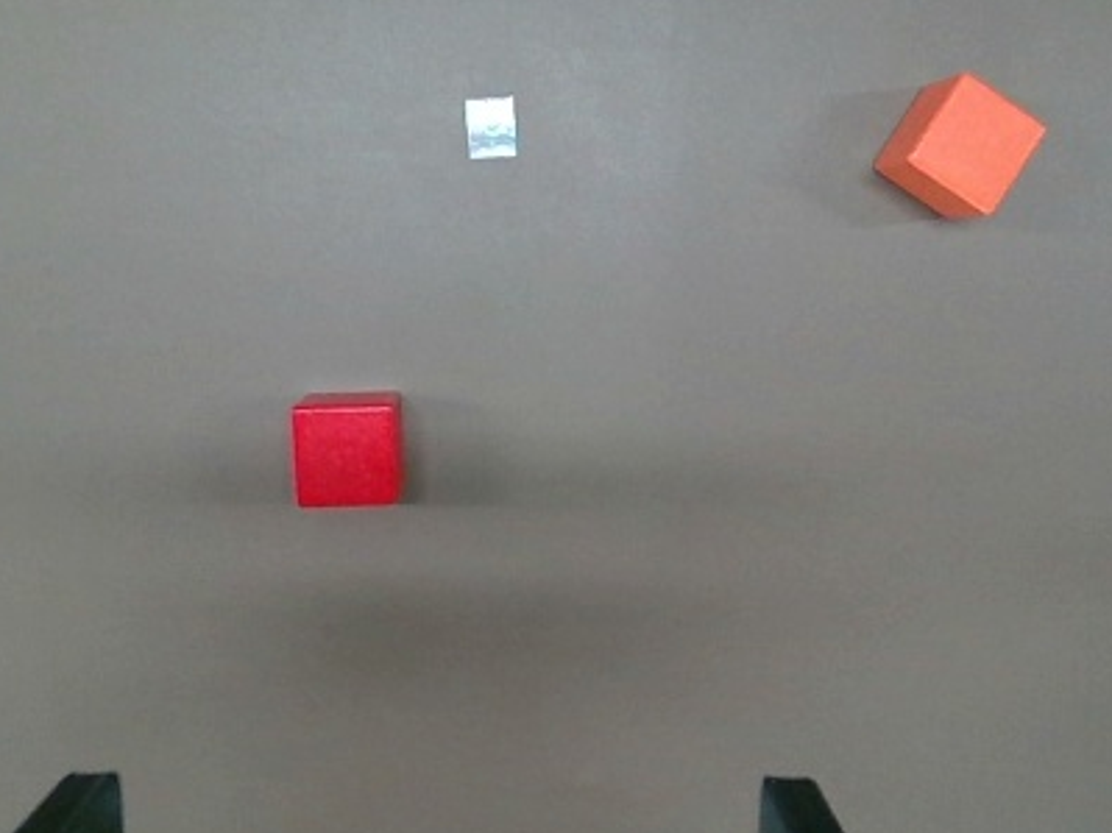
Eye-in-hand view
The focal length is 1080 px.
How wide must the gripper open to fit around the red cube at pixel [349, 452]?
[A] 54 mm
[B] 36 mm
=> A
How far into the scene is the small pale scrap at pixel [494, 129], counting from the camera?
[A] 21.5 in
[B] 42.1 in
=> A
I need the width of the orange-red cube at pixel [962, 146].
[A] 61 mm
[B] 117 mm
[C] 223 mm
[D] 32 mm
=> A
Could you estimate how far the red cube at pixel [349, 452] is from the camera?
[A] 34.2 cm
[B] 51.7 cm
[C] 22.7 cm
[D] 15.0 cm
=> B
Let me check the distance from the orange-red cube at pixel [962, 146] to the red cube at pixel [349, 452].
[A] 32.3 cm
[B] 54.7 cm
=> A
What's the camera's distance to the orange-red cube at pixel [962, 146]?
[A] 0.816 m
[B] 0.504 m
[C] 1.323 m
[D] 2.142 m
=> B
